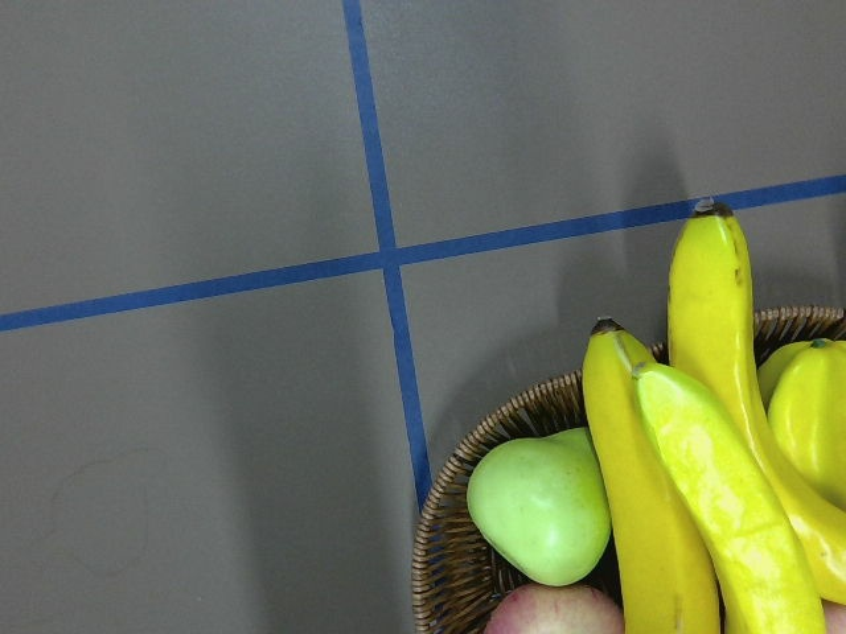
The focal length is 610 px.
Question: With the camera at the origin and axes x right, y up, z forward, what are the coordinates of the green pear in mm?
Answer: (52, -81, 280)

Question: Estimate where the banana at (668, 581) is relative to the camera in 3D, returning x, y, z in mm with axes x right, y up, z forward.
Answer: (104, -114, 259)

